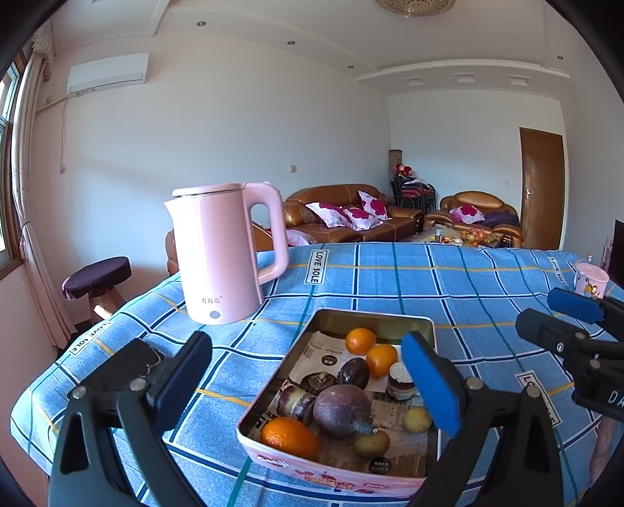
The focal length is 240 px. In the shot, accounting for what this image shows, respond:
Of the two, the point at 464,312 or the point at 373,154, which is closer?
the point at 464,312

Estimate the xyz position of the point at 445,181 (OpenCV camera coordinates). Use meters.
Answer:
(2.386, -1.309, 3.685)

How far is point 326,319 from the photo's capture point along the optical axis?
305mm

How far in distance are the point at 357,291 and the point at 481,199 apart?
3.808 m

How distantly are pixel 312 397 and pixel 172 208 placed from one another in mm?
318

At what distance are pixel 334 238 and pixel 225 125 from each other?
160.7cm

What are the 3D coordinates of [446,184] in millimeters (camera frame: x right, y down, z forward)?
(2409, -1258, 3676)

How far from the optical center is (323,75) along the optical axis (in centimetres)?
282.6

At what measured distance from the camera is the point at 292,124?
8.667ft

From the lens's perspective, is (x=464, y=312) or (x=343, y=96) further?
(x=343, y=96)

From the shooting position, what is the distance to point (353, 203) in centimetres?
310.4

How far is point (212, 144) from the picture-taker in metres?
2.041

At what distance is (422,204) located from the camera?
11.823ft

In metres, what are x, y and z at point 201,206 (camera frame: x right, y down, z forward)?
(-0.156, -0.068, 0.308)

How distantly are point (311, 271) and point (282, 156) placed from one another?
8.189ft

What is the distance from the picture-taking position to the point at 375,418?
0.181m

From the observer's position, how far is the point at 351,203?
308.4 centimetres

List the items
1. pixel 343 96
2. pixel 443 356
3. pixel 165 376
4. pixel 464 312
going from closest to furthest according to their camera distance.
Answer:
pixel 165 376, pixel 443 356, pixel 464 312, pixel 343 96

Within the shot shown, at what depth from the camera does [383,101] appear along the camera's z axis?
12.770 feet

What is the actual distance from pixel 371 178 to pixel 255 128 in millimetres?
2256

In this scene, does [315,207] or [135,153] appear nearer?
[135,153]

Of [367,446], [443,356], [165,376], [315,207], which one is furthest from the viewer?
[315,207]

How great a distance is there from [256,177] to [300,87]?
4.803ft
